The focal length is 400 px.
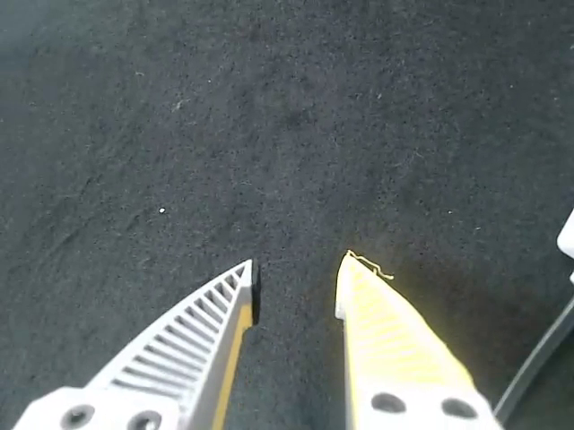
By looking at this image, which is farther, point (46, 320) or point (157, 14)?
point (157, 14)

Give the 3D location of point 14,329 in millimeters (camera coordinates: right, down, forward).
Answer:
(-121, 51, 182)

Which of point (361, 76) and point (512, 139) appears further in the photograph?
point (361, 76)

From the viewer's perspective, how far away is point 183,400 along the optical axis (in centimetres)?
7.7

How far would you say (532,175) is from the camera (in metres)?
0.143

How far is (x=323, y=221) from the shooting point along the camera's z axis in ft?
0.523

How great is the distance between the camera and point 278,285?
0.516 feet

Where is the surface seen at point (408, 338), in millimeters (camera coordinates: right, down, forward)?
(29, 29, 95)

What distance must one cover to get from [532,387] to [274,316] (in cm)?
8.7

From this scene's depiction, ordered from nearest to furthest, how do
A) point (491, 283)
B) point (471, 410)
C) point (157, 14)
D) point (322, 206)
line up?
point (471, 410)
point (491, 283)
point (322, 206)
point (157, 14)

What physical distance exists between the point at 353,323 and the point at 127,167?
0.139 m

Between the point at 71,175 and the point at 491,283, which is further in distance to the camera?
the point at 71,175

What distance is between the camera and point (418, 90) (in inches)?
6.47

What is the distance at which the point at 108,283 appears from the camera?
177 mm

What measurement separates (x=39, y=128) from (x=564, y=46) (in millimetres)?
244

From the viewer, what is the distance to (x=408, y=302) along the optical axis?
0.143 meters

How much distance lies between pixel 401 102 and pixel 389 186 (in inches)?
1.44

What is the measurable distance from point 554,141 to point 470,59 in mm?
45

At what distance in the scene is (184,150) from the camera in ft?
0.614

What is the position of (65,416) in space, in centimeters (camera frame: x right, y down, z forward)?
(-3.8, 3.5, 7.0)

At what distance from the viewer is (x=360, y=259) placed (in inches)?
5.96

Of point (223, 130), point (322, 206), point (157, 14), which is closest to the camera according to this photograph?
point (322, 206)

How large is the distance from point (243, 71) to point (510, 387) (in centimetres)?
16.5
